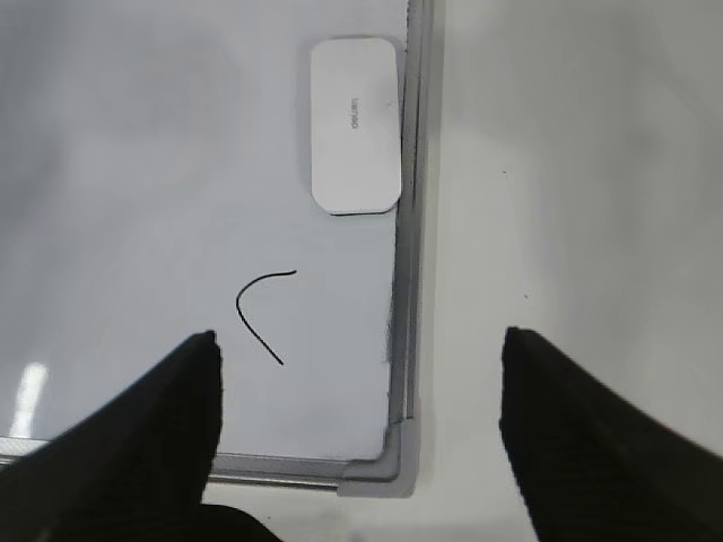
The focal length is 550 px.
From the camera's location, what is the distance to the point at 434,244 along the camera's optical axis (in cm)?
39.8

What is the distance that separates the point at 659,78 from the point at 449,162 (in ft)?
0.566

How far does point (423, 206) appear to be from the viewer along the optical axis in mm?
404

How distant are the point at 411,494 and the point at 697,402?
19.6cm

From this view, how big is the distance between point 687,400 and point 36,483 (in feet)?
1.303

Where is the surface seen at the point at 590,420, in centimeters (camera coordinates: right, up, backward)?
(3.3, -2.5, -8.2)

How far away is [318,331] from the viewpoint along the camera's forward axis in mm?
376

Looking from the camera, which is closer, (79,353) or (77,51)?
(79,353)

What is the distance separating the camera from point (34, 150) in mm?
419

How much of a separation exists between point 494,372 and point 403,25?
26.9 centimetres

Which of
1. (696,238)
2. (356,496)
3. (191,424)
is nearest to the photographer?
(191,424)

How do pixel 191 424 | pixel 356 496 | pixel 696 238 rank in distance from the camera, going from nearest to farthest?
pixel 191 424 → pixel 356 496 → pixel 696 238

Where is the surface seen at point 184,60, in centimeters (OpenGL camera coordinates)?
(-13.9, 14.7, -43.2)

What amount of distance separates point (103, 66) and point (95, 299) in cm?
18.3

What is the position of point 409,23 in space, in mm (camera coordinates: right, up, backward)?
(35, 176, -432)

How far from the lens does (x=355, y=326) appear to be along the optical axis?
375 mm

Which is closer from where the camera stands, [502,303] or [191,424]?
[191,424]

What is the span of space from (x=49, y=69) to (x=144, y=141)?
102 mm

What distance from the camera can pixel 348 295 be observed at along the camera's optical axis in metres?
0.382

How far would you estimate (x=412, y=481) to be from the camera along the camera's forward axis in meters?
0.348

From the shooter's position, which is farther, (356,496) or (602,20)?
(602,20)

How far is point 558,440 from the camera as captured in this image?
0.091 metres

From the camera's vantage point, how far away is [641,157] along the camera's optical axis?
408mm
